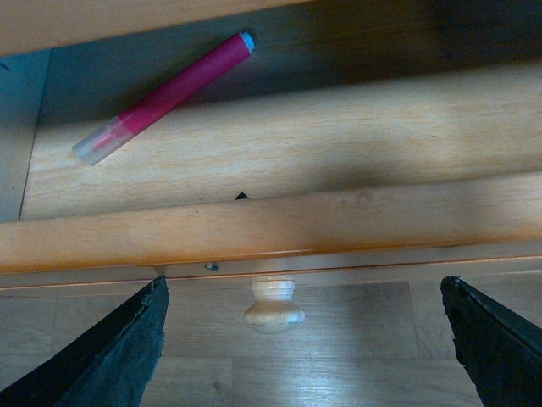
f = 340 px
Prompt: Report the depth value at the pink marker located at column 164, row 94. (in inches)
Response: 8.2

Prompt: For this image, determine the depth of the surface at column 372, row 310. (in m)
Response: 0.436

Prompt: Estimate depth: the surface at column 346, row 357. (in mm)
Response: 426

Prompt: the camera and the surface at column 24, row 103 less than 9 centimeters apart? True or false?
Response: false

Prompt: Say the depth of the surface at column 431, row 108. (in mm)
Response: 183

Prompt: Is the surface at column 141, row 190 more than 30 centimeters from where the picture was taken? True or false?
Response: false

